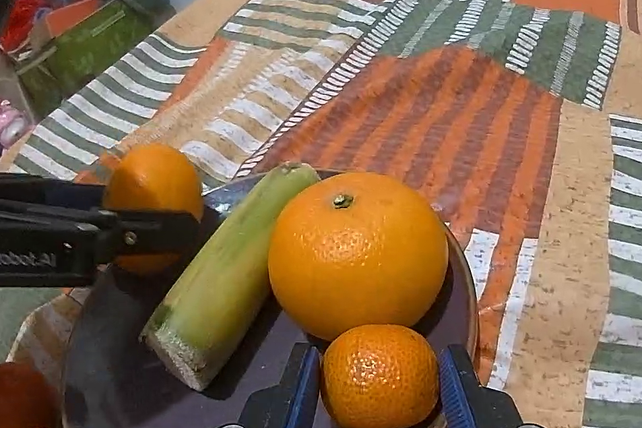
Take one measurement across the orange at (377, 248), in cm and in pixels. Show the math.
Real size ≈ 6.4 cm
Opposite edges: (268, 268), (446, 237)
Apparent size = √((446 - 268)² + (268 - 237)²) = 181 px
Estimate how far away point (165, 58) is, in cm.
37.7
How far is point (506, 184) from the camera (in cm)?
20.3
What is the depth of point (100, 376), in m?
0.16
